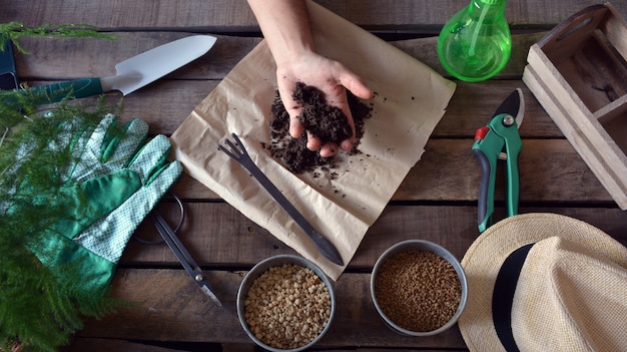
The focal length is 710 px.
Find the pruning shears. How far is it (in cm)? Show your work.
Position in the image: (496, 150)
Edge pixels: (485, 230), (514, 90)
Apparent size = √((514 − 485)² + (230 − 90)²) = 143 px
True size ≈ 19.9 cm
Depth = focal length × true size / apparent size = 710 × 19.9 / 143 = 98.8 cm
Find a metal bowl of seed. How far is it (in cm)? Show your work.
Position in the image: (419, 288)
Edge pixels: (383, 253), (454, 323)
Apparent size = √((454 − 383)² + (323 − 253)²) = 100 px
True size ≈ 13.1 cm
Depth = focal length × true size / apparent size = 710 × 13.1 / 100 = 93.0 cm
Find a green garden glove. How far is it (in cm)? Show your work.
Position in the image: (105, 201)
Edge pixels: (67, 279), (143, 122)
Apparent size = √((143 − 67)² + (279 − 122)²) = 174 px
True size ≈ 24.1 cm
Depth = focal length × true size / apparent size = 710 × 24.1 / 174 = 98.3 cm
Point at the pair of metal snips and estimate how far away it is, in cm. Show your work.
Position in the image: (180, 250)
Edge pixels: (154, 210), (218, 306)
Apparent size = √((218 − 154)² + (306 − 210)²) = 115 px
True size ≈ 15.9 cm
Depth = focal length × true size / apparent size = 710 × 15.9 / 115 = 98.2 cm
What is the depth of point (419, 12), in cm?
110.3
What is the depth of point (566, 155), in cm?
101.7
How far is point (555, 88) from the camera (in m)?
0.985
